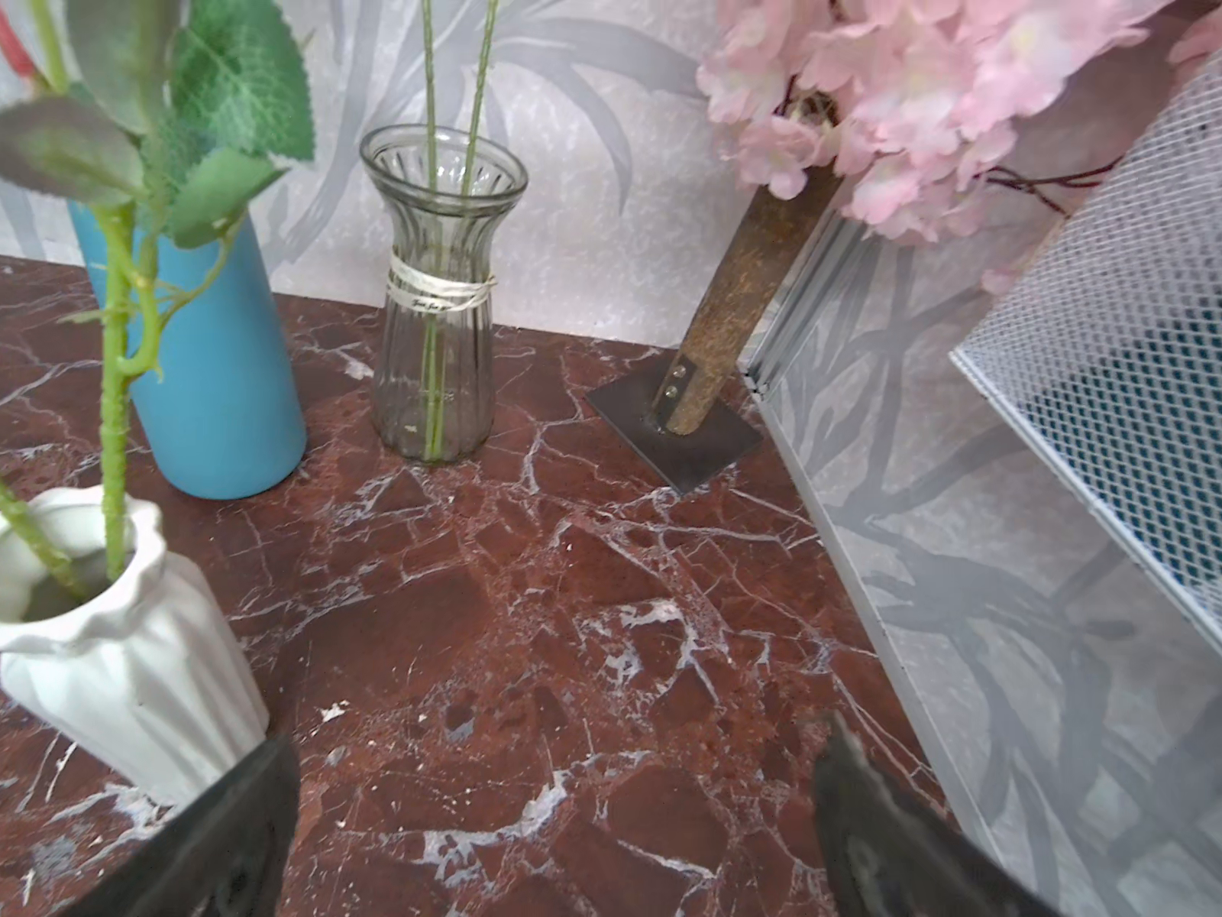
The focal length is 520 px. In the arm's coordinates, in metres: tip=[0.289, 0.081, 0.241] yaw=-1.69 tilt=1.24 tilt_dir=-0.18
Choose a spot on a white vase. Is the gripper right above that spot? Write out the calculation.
White vase: pixel (134, 670)
Going straight down, the gripper lands at: (476, 913)
Error right in the picture ≈ -0.128 m
Error up in the picture ≈ 0.042 m
Picture right, in the arm's axes = (cos(yaw), sin(yaw)) = (cos(-1.69), sin(-1.69)) = (-0.119, -0.993)
Picture up, in the arm's axes = (-sin(yaw), cos(yaw)) = (0.993, -0.119)
Move = error right × picture right + error up × picture up = -0.128 × (-0.119, -0.993) + 0.042 × (0.993, -0.119) = (0.057, 0.122) m
Target = tip + move = (0.289, 0.081) + (0.057, 0.122) = (0.346, 0.203) m
Distance to move = √(0.057² + 0.122²) = 0.135 m
Lined up (within 0.02 m)? 0.135 ≥ 0.02, so no
